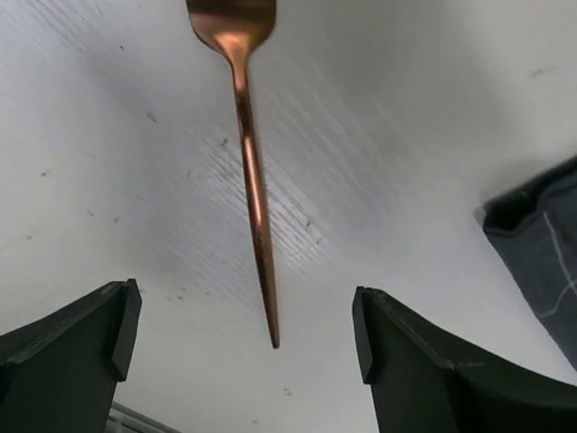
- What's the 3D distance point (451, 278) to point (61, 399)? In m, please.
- Around 0.185 meters.
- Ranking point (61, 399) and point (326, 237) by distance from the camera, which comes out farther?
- Point (326, 237).
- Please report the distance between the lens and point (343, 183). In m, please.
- Around 0.194 meters.
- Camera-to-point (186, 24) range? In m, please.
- Around 0.150 meters.
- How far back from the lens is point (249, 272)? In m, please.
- Around 0.221 meters.
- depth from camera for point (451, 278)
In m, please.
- Around 0.233 meters.
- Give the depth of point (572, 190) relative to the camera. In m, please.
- Around 0.192 meters.
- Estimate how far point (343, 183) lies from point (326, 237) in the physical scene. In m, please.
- Around 0.029 meters.
